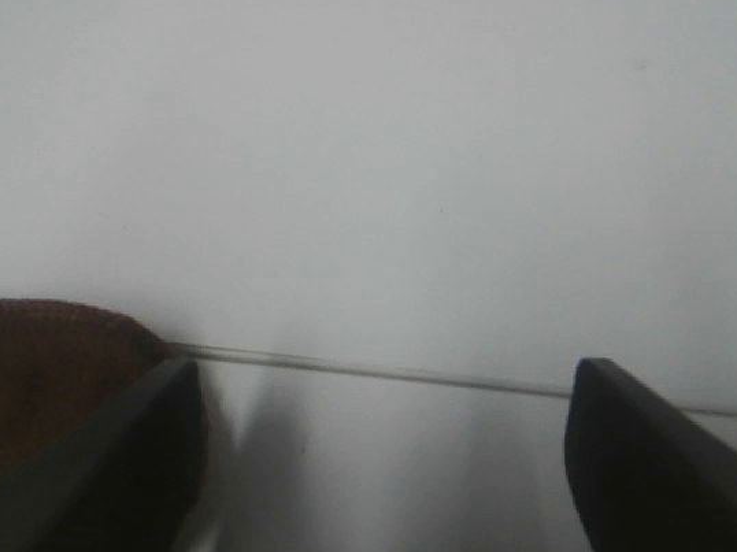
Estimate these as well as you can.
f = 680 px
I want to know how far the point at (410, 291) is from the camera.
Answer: 16.9 centimeters
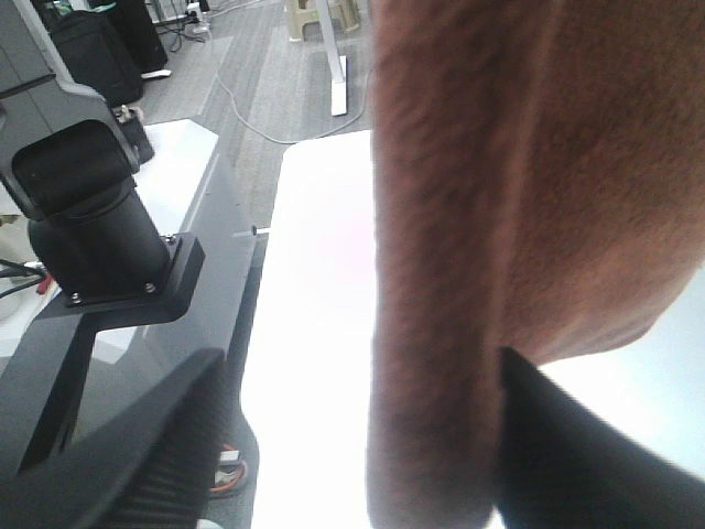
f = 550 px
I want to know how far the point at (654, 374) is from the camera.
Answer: 33.9 centimeters
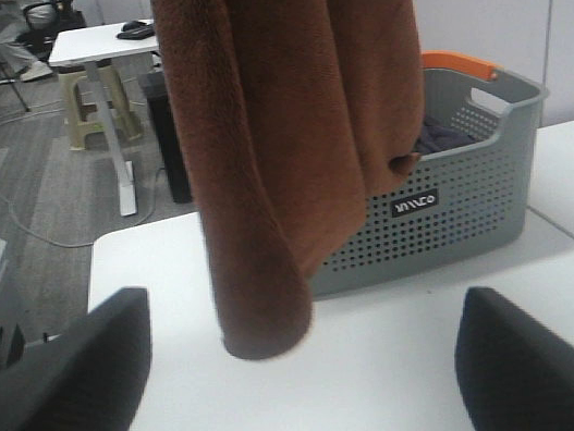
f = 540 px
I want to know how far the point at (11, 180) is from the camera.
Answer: 302.5 centimeters
